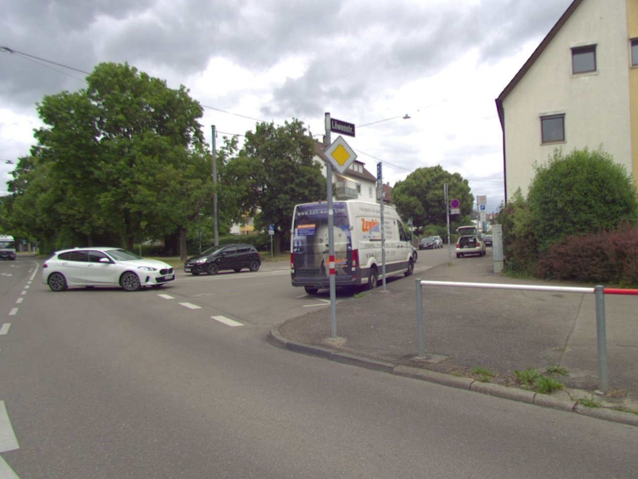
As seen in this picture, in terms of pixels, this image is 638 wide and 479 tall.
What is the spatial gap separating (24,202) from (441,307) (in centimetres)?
7602

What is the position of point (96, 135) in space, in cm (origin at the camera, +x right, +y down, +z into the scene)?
(-1764, -806, 4092)

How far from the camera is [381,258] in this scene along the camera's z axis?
12347 millimetres

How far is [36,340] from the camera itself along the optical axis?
9.55 meters

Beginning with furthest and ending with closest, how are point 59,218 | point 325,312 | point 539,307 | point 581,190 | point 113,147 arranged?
1. point 59,218
2. point 113,147
3. point 581,190
4. point 325,312
5. point 539,307

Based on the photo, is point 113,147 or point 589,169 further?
point 113,147

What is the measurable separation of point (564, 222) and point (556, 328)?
646 centimetres

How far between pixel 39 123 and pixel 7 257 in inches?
1436

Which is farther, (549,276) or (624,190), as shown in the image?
(549,276)

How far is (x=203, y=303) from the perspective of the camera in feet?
49.2

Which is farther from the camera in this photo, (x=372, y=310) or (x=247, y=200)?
(x=247, y=200)

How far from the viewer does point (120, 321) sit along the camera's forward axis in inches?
451

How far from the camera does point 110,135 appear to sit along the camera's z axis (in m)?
37.9

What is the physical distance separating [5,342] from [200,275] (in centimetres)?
1468

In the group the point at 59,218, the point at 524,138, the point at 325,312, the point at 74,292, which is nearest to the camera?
the point at 325,312

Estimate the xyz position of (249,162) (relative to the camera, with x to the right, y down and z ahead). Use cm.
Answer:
(-520, -569, 3794)

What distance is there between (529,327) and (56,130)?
3790cm

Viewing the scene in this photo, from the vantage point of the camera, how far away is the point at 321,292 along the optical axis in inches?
490

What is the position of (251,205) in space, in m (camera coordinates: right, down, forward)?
(-5.68, -2.81, 42.43)

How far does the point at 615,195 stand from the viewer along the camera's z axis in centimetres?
1216

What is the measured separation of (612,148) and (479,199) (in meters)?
16.1

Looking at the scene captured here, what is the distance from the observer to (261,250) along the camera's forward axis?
59366mm

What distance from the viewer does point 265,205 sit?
40.6 m
